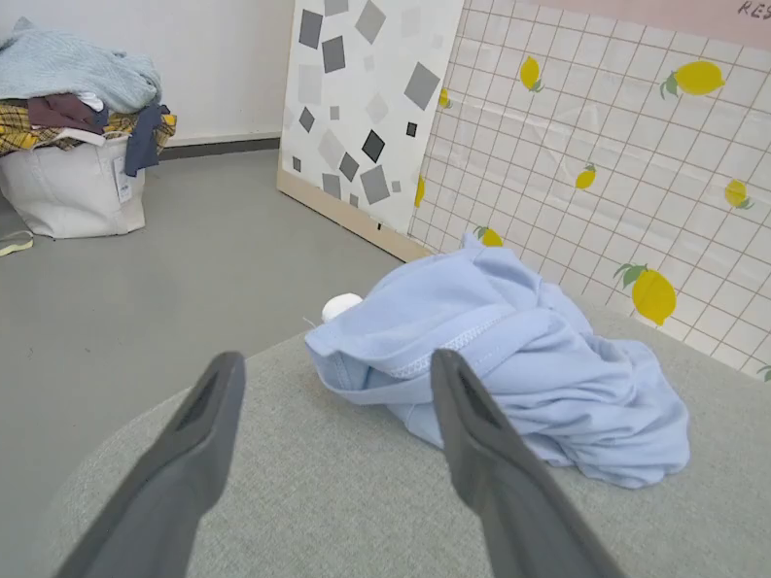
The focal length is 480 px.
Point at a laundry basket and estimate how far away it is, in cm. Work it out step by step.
Location: (69, 186)
Edge pixels: (9, 202), (144, 182)
Size in the image = sqrt((144 - 9)^2 + (202 - 182)^2) = 136 px
True size: about 32.5 cm
Depth = focal length * true size / size in the image = 480 * 32.5 / 136 = 114.7 cm
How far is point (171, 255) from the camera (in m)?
1.24
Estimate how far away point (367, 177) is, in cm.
131.2
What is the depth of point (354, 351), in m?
0.28
